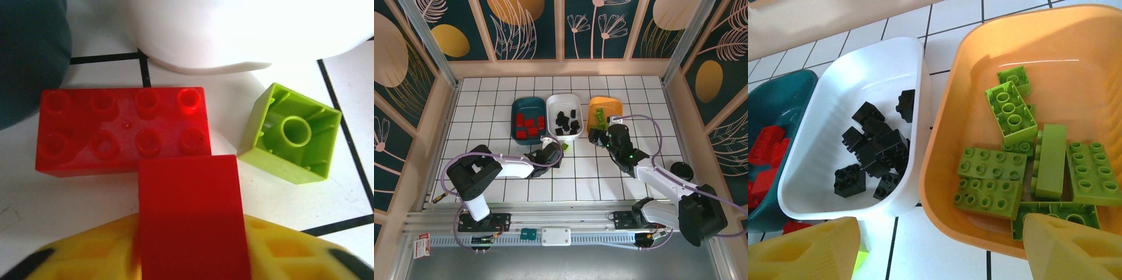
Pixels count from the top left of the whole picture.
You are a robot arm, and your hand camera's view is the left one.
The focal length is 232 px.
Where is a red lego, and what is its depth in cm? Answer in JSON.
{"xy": [190, 204], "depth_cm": 6.9}
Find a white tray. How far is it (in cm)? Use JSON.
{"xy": [245, 34], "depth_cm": 7.9}
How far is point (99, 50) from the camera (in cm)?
11.5
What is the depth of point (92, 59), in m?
0.113
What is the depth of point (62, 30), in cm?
9.3
